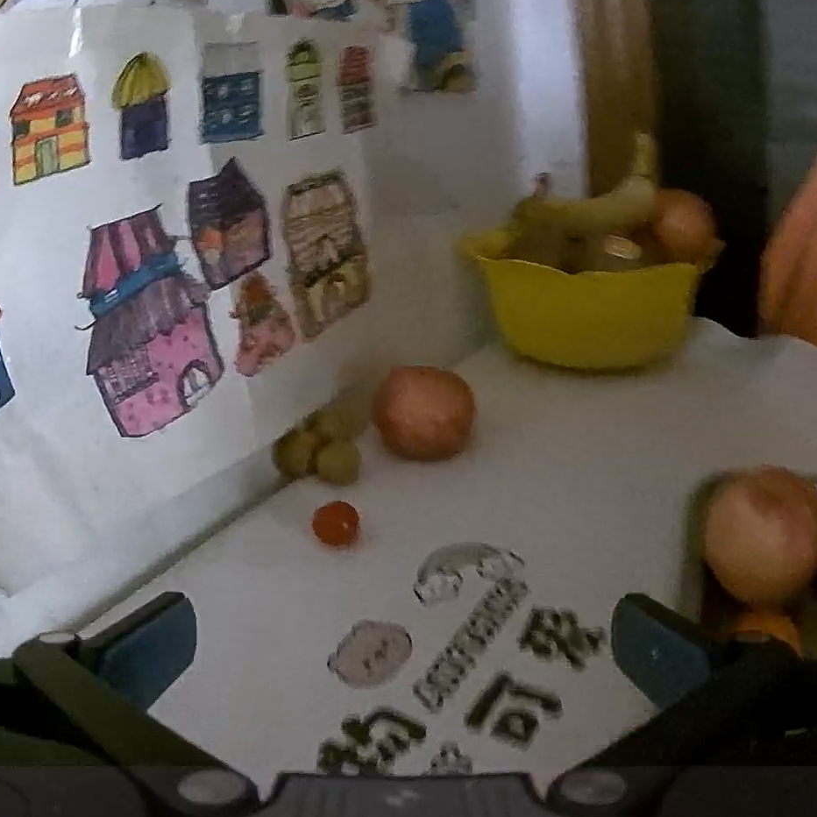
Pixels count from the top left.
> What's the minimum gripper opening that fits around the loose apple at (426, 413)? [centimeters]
Approximately 6.7 centimeters
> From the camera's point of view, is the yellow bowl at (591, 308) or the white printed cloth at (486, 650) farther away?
The yellow bowl
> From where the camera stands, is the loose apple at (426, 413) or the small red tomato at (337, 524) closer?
The small red tomato
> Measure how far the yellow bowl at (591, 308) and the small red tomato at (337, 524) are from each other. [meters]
Approximately 0.248 meters
